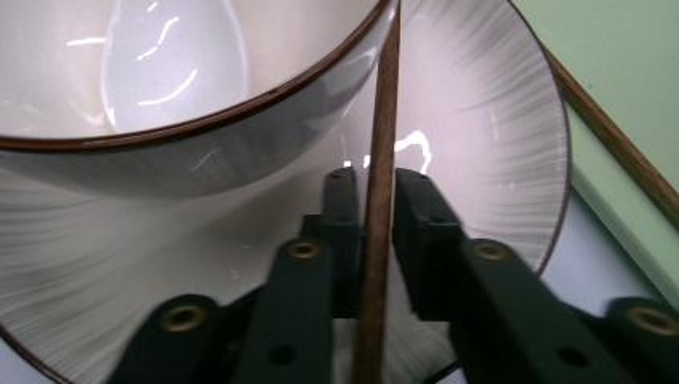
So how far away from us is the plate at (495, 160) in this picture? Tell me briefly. Roughly 12.2 centimetres from the viewpoint.
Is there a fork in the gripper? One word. No
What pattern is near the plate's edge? fine grey radiating streaks
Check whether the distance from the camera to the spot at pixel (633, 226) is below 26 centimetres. Yep
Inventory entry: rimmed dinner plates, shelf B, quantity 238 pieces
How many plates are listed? 238 pieces
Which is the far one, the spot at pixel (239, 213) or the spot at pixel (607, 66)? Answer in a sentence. The spot at pixel (607, 66) is the more distant one.
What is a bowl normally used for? holding food
